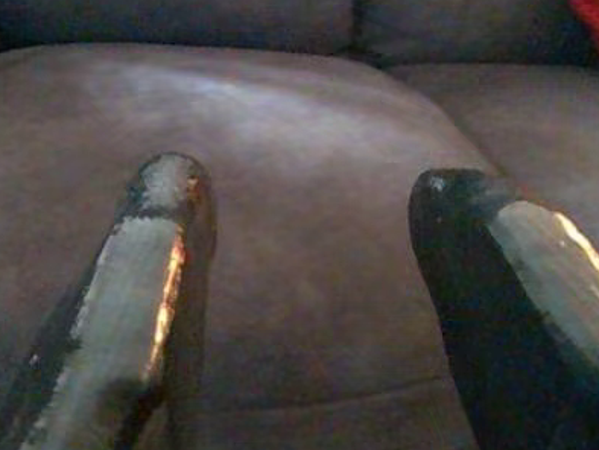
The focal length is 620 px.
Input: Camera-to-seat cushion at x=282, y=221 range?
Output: 38.3 centimetres
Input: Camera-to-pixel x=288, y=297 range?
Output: 35.4 centimetres
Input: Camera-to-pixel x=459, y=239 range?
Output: 8.2 centimetres
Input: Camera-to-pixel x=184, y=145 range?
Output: 42.3 centimetres
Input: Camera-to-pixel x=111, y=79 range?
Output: 51.3 centimetres
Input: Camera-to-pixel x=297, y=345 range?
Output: 34.7 centimetres
